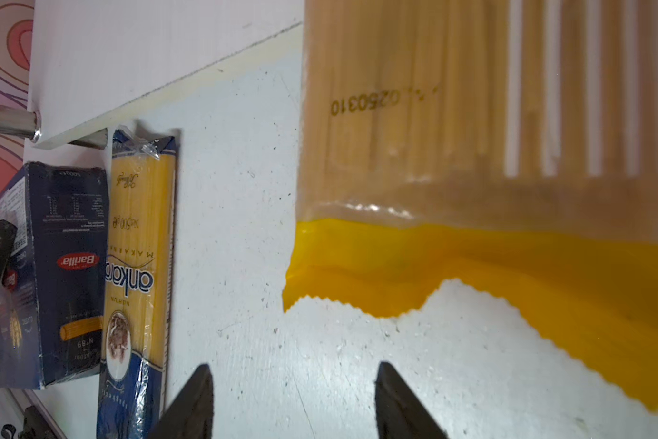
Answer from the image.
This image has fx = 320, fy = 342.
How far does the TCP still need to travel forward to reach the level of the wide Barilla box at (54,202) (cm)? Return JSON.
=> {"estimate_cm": 22.1}
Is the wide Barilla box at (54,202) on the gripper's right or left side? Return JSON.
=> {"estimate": "left"}
